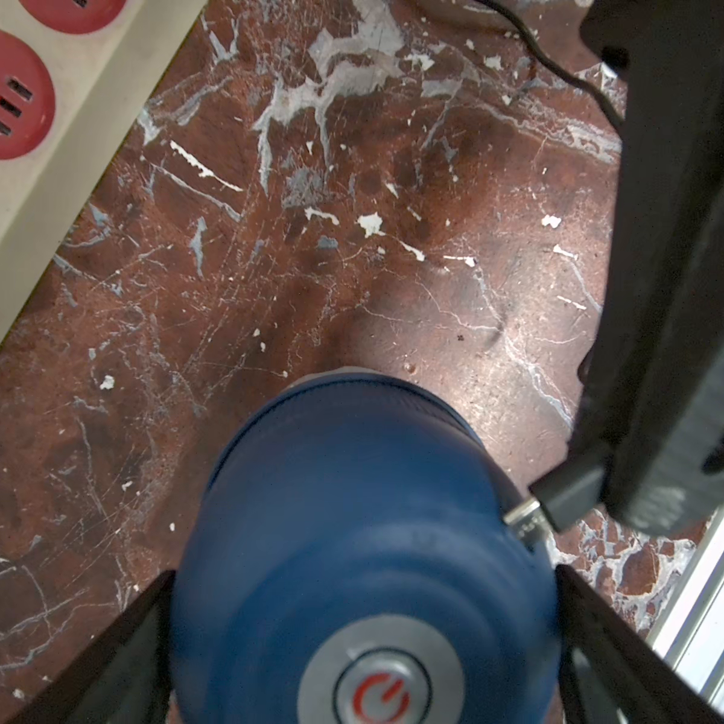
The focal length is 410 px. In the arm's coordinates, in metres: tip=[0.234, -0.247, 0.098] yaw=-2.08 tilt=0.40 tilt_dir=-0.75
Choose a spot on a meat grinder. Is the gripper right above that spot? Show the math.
Meat grinder: at (348, 533)
Spot straight below the gripper: (359, 589)
Offset right in the picture ~ -0.005 m
Offset up in the picture ~ 0.025 m
Picture right, in the arm's axes = (cos(yaw), sin(yaw)) = (cos(-2.08), sin(-2.08)) = (-0.487, -0.873)
Picture up, in the arm's axes = (-sin(yaw), cos(yaw)) = (0.873, -0.487)
Move = offset right * picture right + offset up * picture up = -0.005 * (-0.487, -0.873) + 0.025 * (0.873, -0.487) = (0.024, -0.008) m
New position = tip + move = (0.234, -0.247) + (0.024, -0.008) = (0.258, -0.255) m
Length of the move = sqrt(0.024**2 + (-0.008)**2) = 0.025 m
Lined up (within 0.02 m)? 0.025 >= 0.02, so no
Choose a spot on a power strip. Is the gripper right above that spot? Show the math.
Power strip: at (78, 143)
Spot straight below the gripper: (359, 589)
Offset right in the picture ~ -0.091 m
Offset up in the picture ~ 0.118 m
Picture right, in the arm's axes = (cos(yaw), sin(yaw)) = (cos(-2.08), sin(-2.08)) = (-0.487, -0.873)
Picture up, in the arm's axes = (-sin(yaw), cos(yaw)) = (0.873, -0.487)
Move = offset right * picture right + offset up * picture up = -0.091 * (-0.487, -0.873) + 0.118 * (0.873, -0.487) = (0.147, 0.022) m
New position = tip + move = (0.234, -0.247) + (0.147, 0.022) = (0.381, -0.225) m
Length of the move = sqrt(0.147**2 + 0.022**2) = 0.149 m
Lined up (within 0.02 m)? 0.149 >= 0.02, so no
